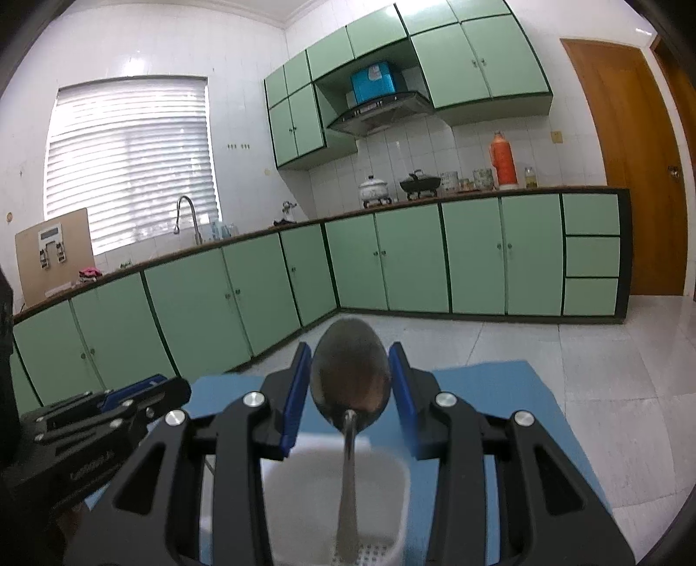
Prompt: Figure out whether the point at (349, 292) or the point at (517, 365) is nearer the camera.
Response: the point at (517, 365)

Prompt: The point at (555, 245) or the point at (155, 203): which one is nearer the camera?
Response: the point at (555, 245)

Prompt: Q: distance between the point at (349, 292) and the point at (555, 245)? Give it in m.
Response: approx. 1.52 m

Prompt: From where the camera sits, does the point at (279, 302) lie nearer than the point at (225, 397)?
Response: nope

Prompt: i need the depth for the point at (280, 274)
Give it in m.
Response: approx. 1.75 m

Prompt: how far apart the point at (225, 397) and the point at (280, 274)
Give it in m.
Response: approx. 1.42 m

